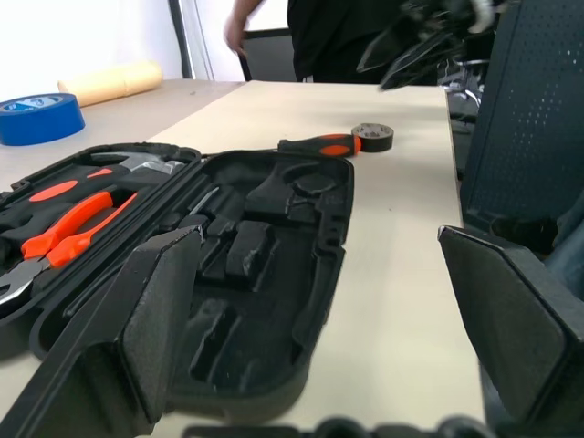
[request] What's the distance from my viewpoint to the point at (268, 317)? Report lengths in inches.
[reply] 7.7
[request] Checking: how far is the point at (268, 317) from the point at (393, 309)? Report lengths in inches.
[reply] 2.8
[request] Is the point at (526, 298) more remote from the camera than the point at (208, 316)?
[reply] no
[request] Which is farther from the spot the photo was taken from, the point at (393, 309) or the point at (83, 168)?
[reply] point at (83, 168)
[request] Could you estimate how far the point at (250, 182) is from the camera? Report lengths in inches.
[reply] 13.0
